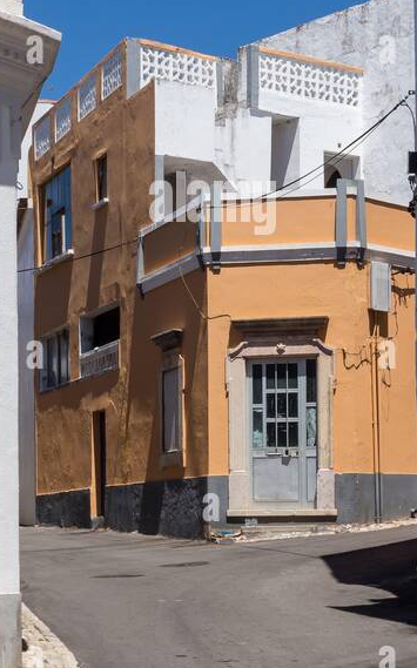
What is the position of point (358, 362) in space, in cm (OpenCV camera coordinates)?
(226, 42, 2791)

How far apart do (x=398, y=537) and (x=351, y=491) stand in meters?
3.01

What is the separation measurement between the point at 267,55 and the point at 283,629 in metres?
20.4

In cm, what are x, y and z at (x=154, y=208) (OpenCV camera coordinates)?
(-92, -214, 3150)

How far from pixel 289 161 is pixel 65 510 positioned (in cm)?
786

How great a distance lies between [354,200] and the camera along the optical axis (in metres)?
28.1

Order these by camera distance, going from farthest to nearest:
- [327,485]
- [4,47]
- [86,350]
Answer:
[86,350] → [327,485] → [4,47]

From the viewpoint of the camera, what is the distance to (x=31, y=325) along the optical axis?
127 ft

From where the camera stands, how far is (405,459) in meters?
28.3

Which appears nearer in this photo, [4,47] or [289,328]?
[4,47]

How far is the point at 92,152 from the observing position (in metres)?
34.6

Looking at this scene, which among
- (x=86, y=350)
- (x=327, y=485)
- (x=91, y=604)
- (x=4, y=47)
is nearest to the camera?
(x=4, y=47)

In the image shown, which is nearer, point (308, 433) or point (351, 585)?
point (351, 585)

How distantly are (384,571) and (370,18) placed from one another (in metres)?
18.9

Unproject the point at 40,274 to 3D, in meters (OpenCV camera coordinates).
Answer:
(-3.39, -1.21, 37.33)

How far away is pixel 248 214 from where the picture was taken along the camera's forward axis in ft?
93.0

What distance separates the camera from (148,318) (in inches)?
1221

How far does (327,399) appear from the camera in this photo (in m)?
27.9

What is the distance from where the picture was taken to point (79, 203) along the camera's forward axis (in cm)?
3506

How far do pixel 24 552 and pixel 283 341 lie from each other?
5.52 metres

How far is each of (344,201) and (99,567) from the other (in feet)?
28.4

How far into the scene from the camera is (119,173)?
3301 cm

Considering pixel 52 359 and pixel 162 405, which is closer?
pixel 162 405
